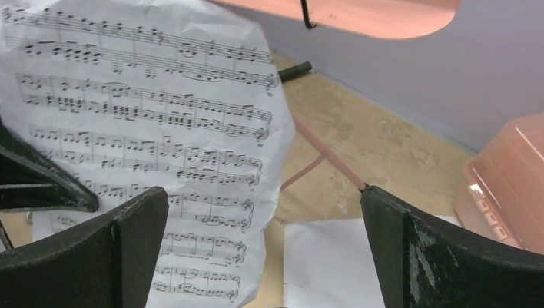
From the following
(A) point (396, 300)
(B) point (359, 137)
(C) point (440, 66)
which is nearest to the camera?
(A) point (396, 300)

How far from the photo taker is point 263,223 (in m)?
0.281

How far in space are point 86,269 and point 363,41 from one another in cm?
69.5

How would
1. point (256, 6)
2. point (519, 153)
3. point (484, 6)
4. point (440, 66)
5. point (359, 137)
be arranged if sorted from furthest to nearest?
point (359, 137) → point (440, 66) → point (484, 6) → point (519, 153) → point (256, 6)

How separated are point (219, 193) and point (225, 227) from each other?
0.034 metres

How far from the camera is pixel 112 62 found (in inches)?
8.44

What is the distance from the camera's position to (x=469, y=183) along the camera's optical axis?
0.466m

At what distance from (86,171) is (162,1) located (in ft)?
0.456

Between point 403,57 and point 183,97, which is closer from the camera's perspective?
point 183,97

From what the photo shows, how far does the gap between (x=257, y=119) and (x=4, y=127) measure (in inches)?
7.15

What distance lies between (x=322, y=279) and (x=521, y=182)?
0.964 ft

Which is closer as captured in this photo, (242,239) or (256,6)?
(256,6)

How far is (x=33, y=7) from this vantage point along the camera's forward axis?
194 millimetres

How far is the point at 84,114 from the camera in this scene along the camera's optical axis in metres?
0.229

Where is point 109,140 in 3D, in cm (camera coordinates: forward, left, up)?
(23.9, 11.8, 0.9)

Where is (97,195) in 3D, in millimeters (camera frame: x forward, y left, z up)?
(261, 139, -33)

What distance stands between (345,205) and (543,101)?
1.116 feet

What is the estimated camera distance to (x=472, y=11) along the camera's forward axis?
0.505 metres

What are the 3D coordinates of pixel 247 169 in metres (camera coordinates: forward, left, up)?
(0.256, 0.019, -0.012)

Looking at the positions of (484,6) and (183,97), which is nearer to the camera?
(183,97)

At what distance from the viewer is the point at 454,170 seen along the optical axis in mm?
606

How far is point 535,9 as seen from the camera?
1.472 feet

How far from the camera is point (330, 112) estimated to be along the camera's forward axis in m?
0.724
